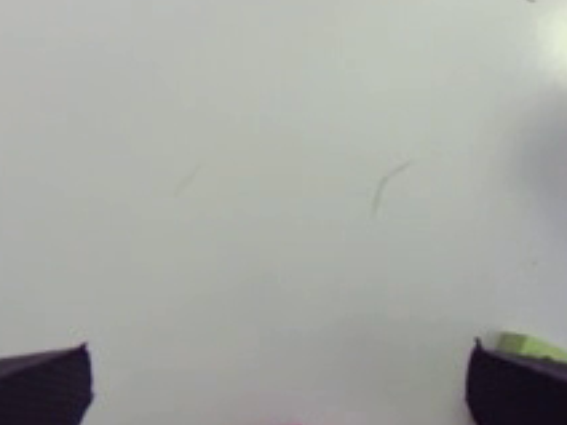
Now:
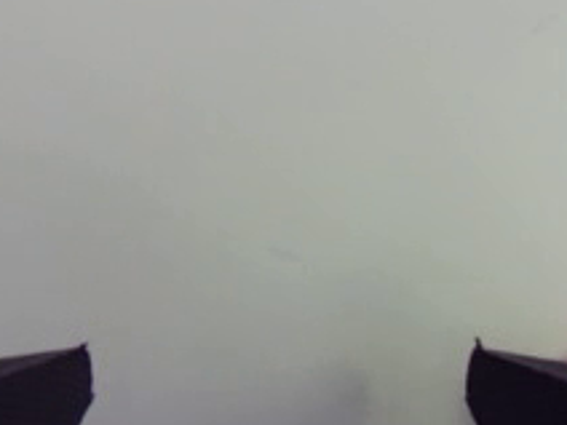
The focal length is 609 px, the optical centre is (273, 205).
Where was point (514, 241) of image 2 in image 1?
[194, 362]
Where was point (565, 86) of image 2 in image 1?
[214, 227]
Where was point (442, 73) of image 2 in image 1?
[113, 242]
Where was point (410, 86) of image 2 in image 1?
[90, 259]
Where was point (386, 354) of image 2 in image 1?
out of view
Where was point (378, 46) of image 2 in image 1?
[61, 231]
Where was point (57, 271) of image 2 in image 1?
out of view
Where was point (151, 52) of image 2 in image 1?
out of view
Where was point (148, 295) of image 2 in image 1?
out of view
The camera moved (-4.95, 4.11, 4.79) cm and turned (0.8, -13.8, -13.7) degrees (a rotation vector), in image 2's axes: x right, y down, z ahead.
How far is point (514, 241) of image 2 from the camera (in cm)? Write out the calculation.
Match in image 1: (194, 362)
Lens distortion: too large to triangulate
Estimated depth ≈ 13.8 cm
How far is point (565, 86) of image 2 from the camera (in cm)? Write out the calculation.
Match in image 1: (214, 227)
Lens distortion: too large to triangulate
Estimated depth ≈ 14.2 cm
